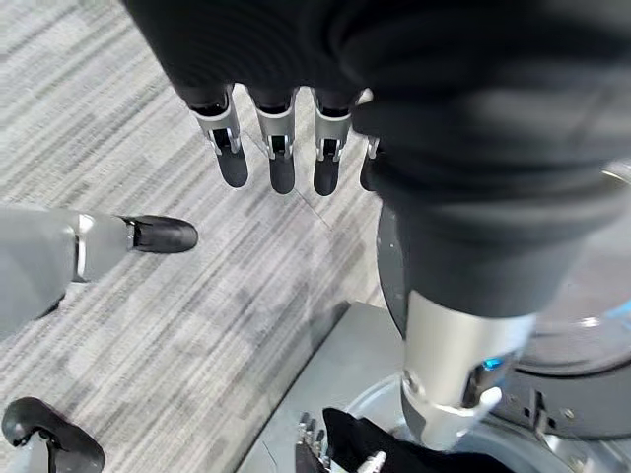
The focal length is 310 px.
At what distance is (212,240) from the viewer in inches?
23.28

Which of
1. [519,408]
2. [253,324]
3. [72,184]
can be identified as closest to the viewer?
[519,408]

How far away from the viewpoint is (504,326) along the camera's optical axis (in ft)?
0.227

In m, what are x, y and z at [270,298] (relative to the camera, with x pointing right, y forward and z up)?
(-0.110, 0.659, -0.093)

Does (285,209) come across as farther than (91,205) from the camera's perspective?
Yes

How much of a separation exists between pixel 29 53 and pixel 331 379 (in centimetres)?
72.4

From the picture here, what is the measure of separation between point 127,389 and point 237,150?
55.6 centimetres

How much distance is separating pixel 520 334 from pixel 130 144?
60.7cm

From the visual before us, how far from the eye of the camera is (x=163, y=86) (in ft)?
1.743

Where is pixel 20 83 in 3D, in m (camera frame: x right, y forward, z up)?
(-0.437, 0.439, 0.250)

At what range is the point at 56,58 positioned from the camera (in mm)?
458

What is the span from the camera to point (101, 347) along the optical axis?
0.513 meters

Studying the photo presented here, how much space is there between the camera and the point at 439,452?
0.465m

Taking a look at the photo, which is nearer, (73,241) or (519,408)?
(73,241)

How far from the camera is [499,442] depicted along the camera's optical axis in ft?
1.290

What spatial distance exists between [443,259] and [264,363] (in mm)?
658

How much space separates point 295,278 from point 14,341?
0.467 meters

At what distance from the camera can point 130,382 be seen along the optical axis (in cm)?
53.8

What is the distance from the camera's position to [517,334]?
0.072m

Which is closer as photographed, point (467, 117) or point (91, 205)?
point (467, 117)

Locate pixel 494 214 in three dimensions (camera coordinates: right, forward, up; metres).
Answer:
(0.029, 0.052, 0.007)

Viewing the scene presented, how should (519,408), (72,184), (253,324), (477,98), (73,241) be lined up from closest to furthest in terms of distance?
(477,98)
(73,241)
(519,408)
(72,184)
(253,324)

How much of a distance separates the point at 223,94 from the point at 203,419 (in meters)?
0.651
